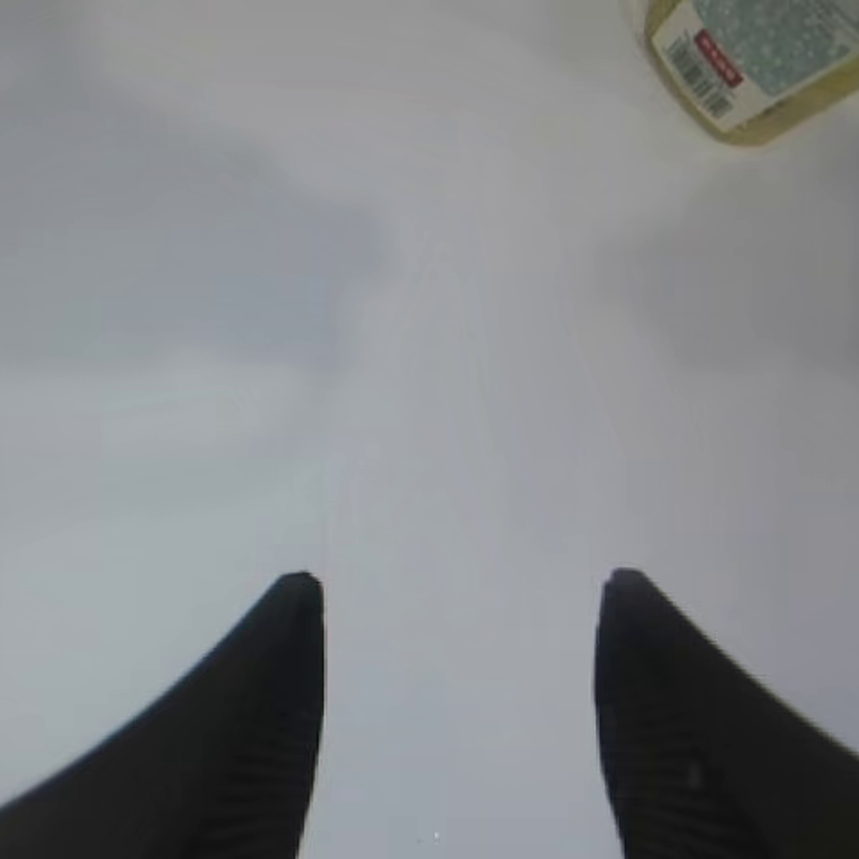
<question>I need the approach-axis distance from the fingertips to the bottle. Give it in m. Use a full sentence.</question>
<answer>In the gripper's forward direction, the gap from the tips to the bottle measures 0.139 meters.</answer>
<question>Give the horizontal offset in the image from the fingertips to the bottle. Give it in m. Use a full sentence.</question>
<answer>Laterally, the bottle lies away from the gripper tips by 0.075 meters to the right.</answer>
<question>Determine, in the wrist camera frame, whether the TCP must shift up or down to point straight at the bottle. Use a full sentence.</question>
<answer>To point straight at the bottle, the robot's hand shifts in its camera picture up.</answer>
